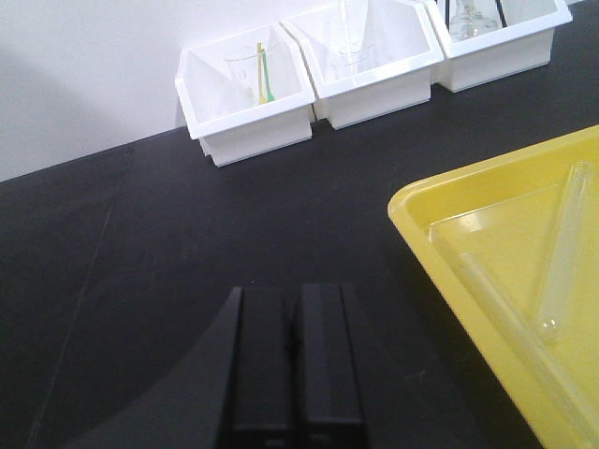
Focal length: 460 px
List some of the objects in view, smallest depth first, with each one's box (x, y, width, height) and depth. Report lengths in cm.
- clear plastic tube: [533, 162, 60, 181]; 27.9 cm
- yellow plastic tray: [388, 125, 211, 324]; 34.1 cm
- white plastic bin: [419, 0, 153, 92]; 56.5 cm
- white plastic bin: [175, 23, 139, 144]; 71.0 cm
- white plastic bin: [282, 0, 162, 129]; 71.8 cm
- clear plastic cup: [224, 43, 52, 64]; 72.5 cm
- clear plastic cup: [332, 41, 41, 39]; 74.5 cm

